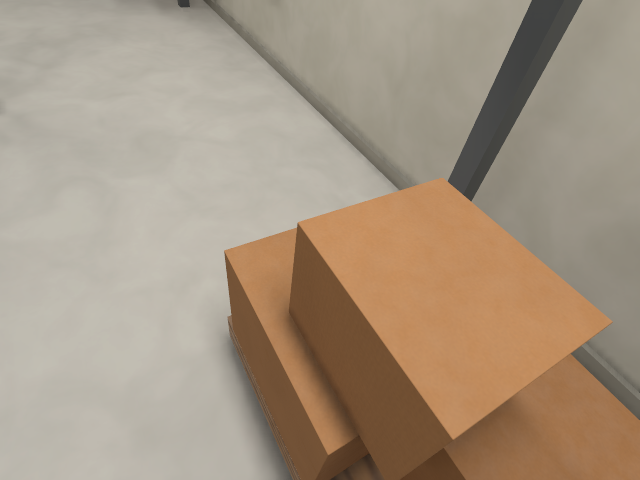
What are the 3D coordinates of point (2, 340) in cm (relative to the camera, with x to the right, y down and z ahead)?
(-113.1, 35.8, 129.4)

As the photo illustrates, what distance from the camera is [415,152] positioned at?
1.998m

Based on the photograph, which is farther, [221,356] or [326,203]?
[326,203]

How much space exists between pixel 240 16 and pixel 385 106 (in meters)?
2.267

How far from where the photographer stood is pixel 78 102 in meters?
2.410

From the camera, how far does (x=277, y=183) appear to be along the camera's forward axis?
6.809 ft

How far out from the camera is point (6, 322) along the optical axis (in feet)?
4.396

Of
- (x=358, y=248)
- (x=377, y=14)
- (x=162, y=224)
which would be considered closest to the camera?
(x=358, y=248)

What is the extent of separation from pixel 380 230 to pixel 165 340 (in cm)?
106.3

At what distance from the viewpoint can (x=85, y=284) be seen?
1.486m

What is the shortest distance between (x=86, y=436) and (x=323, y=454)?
869 millimetres

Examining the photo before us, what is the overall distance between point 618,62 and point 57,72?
3294 millimetres

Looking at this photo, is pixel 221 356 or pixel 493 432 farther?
pixel 221 356

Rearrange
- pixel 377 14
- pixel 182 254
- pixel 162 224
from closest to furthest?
pixel 182 254, pixel 162 224, pixel 377 14

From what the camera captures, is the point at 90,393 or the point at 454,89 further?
the point at 454,89

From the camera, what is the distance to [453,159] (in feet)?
5.862

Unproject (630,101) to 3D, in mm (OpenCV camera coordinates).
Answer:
(963, -430, 1127)

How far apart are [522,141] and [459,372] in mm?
1292

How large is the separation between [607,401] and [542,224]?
0.816m

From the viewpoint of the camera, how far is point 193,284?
1547mm

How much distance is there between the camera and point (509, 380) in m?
0.488

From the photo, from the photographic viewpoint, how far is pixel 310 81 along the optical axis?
2.732m

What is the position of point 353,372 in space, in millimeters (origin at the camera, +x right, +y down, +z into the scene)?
(58, 230, 630)
